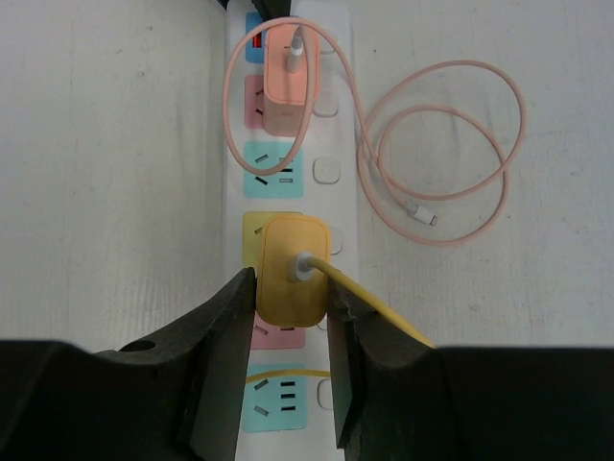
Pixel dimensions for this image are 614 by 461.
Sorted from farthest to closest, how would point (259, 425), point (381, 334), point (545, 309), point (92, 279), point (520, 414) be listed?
1. point (545, 309)
2. point (92, 279)
3. point (259, 425)
4. point (381, 334)
5. point (520, 414)

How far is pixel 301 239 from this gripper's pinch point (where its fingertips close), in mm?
17

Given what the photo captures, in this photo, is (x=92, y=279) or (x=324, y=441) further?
(x=92, y=279)

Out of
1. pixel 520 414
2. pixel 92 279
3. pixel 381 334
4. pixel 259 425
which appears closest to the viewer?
pixel 520 414

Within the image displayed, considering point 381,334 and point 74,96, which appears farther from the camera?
point 74,96

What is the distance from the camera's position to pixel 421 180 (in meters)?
0.26

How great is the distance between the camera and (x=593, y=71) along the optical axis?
288mm

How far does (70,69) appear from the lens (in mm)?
243

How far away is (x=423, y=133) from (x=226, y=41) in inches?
5.87

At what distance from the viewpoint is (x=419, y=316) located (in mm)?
246

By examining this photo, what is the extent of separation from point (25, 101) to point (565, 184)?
1.225ft

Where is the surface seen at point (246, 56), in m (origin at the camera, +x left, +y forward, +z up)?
(0.038, 0.229, 0.110)

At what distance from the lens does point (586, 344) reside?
256mm

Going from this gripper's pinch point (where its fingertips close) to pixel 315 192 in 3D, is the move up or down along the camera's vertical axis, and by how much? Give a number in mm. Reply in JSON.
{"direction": "up", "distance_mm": 43}

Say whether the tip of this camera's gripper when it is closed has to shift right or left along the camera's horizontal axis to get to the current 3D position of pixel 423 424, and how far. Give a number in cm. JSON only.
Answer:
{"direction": "right", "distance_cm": 1.9}

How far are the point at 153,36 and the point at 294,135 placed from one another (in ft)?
0.41

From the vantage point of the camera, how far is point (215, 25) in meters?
0.26

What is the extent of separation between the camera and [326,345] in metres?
0.21

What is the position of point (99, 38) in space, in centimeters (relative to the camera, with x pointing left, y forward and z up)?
(13.9, 24.8, 13.2)

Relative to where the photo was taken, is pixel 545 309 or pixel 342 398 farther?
pixel 545 309

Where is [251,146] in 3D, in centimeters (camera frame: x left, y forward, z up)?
(3.3, 22.1, 5.3)

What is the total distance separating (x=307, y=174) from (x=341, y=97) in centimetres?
6.9

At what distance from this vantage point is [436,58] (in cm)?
27.4

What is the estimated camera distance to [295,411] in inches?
7.91

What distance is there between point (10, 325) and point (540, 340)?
336 millimetres

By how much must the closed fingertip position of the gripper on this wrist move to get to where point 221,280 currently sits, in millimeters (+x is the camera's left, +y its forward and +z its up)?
(47, 84, -11)

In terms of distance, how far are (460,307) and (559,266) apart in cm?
8.1
